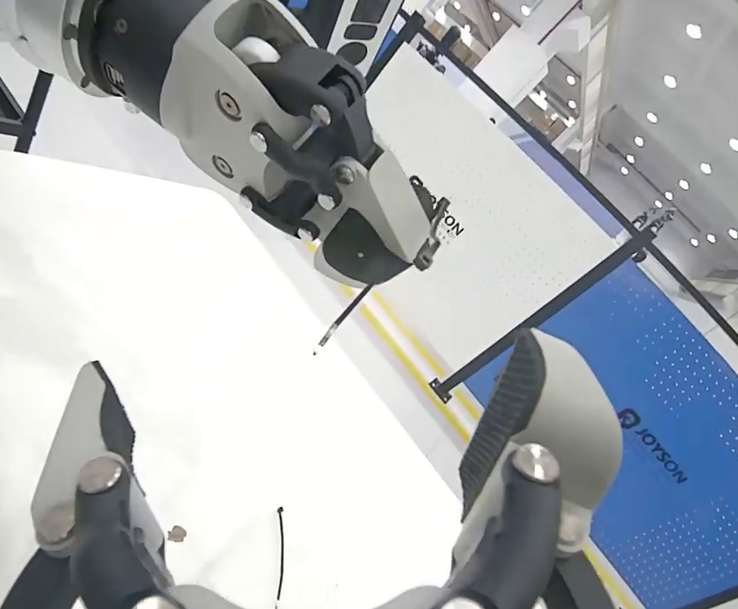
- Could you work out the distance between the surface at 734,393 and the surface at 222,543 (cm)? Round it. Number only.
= 196
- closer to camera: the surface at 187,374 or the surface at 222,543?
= surface at 222,543
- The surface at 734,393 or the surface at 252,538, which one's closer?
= surface at 252,538
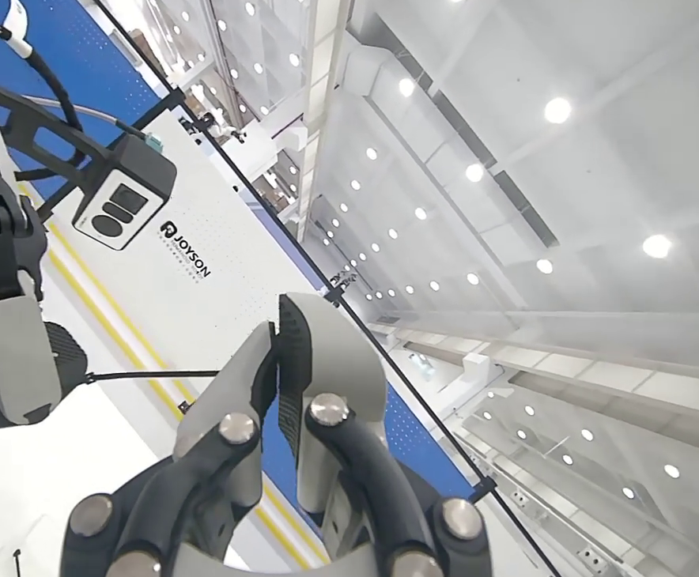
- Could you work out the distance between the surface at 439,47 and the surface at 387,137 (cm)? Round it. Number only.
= 156
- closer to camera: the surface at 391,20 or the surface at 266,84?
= surface at 391,20
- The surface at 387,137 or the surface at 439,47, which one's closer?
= surface at 439,47
